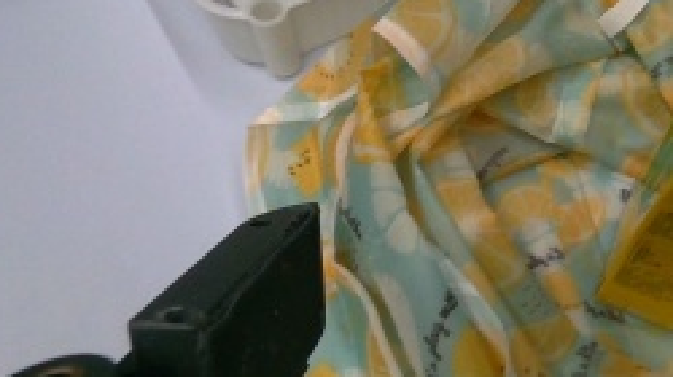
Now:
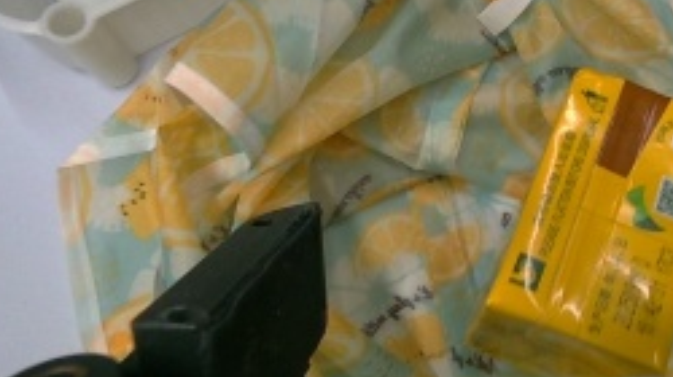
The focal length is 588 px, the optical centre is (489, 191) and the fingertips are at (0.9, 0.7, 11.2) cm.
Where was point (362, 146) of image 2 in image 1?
[499, 123]
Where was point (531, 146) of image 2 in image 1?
[648, 127]
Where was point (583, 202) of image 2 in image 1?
out of view
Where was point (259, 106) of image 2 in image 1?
[442, 58]
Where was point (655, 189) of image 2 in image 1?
out of view
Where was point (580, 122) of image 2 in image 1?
out of view
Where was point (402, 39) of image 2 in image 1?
[546, 23]
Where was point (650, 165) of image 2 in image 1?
out of view
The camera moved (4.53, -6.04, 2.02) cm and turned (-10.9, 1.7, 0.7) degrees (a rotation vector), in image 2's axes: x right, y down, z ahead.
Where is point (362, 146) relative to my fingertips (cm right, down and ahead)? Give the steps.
Same point in image 1: (499, 123)
Lens distortion: small
With the camera's turn undone = (499, 123) rotated by (10.9, -1.7, -0.7) degrees = (480, 6)
Shift in y = 6 - 146 = -140 px
Pixels from centre = 6 - 191 = -185 px
Depth = (focal length * move down - pixels from centre * move ahead) / shift = (588 * (-6.04) - (-185) * 2.02) / (-140) = (-3551.52 - (-373.7)) / (-140) = -3177.82 / (-140) = 22.7 cm
Right of the camera = (x - centre x) * depth / focal length = (362 - 489) * 22.7 / 588 = -4.9 cm
Down from the camera = (y - centre y) * depth / focal length = (146 - 191) * 22.7 / 588 = -1.7 cm
From the fingertips = (right, down, depth) - fingertips = (-4.9, -1.7, 22.7) - (0.9, 0.7, 11.2) = (-5.8, -2.4, 11.5) cm
Is that point where the fingertips would close? no
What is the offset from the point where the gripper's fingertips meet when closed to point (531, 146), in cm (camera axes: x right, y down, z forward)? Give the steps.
Same point in image 1: (648, 127)
Lens distortion: small
With the camera's turn undone = (648, 127) rotated by (10.9, -1.7, -0.7) degrees = (634, 9)
Shift in y = 9 - 146 = -137 px
Pixels from centre = 9 - 191 = -182 px
Depth = (focal length * move down - pixels from centre * move ahead) / shift = (588 * (-6.04) - (-182) * 2.02) / (-137) = (-3551.52 - (-367.64)) / (-137) = -3183.88 / (-137) = 23.2 cm
Right of the camera = (x - centre x) * depth / focal length = (531 - 489) * 23.2 / 588 = 1.7 cm
Down from the camera = (y - centre y) * depth / focal length = (146 - 191) * 23.2 / 588 = -1.8 cm
From the fingertips = (right, down, depth) - fingertips = (1.7, -1.8, 23.2) - (0.9, 0.7, 11.2) = (0.8, -2.5, 12.0) cm
Is that point where the fingertips would close? no
